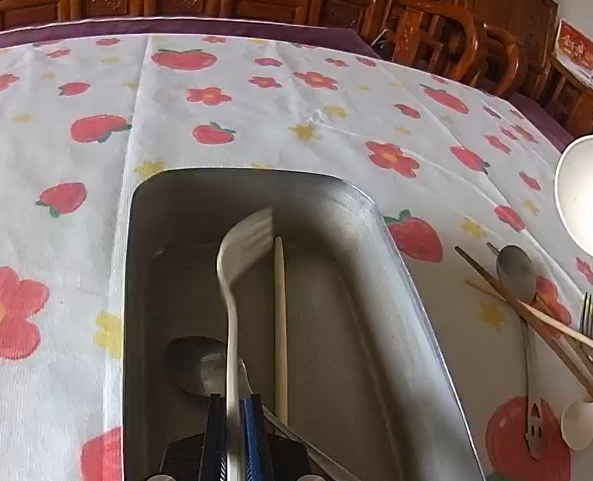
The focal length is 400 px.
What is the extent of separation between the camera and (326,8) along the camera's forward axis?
1111 mm

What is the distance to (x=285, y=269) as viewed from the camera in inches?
9.12

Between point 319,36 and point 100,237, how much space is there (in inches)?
39.80

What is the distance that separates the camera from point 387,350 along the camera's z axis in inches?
7.47

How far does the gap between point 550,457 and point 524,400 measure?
4.2 centimetres

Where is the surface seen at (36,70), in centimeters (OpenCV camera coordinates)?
(-30.1, -22.5, 38.4)

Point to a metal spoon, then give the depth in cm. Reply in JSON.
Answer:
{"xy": [194, 365], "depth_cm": 17.5}

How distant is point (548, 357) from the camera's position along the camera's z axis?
243mm

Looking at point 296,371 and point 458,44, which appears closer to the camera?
point 296,371

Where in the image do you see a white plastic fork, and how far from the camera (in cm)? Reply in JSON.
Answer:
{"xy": [238, 250], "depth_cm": 19.4}

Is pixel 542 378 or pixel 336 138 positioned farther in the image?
pixel 336 138

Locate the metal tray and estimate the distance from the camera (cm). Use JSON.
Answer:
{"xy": [425, 333], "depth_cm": 16.0}

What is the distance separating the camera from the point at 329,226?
232 mm

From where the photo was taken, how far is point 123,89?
363 millimetres

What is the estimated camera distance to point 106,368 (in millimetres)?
165

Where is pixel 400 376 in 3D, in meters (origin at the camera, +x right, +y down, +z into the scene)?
(0.050, 0.061, 0.176)

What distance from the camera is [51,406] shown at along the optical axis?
0.469ft

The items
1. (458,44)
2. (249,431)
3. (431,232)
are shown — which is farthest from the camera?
(458,44)

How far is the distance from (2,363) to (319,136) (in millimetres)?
309

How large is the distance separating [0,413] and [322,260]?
196 millimetres
